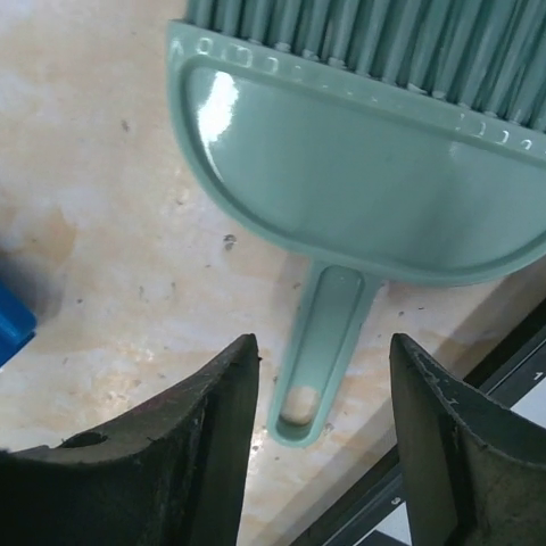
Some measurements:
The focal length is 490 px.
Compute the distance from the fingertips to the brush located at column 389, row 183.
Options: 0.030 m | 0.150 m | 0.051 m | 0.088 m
0.051 m
